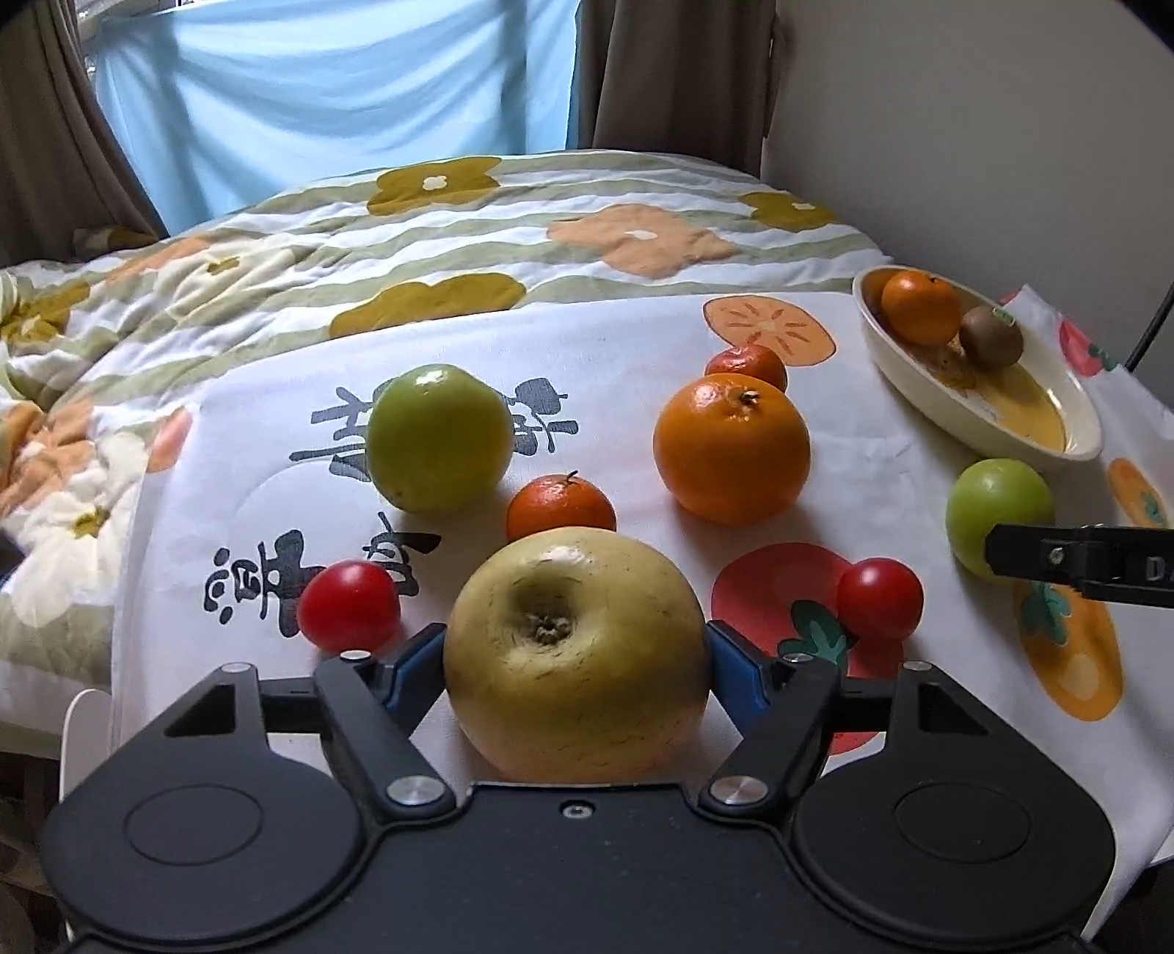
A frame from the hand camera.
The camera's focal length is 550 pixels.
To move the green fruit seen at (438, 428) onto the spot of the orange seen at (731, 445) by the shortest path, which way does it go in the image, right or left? right
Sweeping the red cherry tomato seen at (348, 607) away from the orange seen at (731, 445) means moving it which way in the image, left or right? left
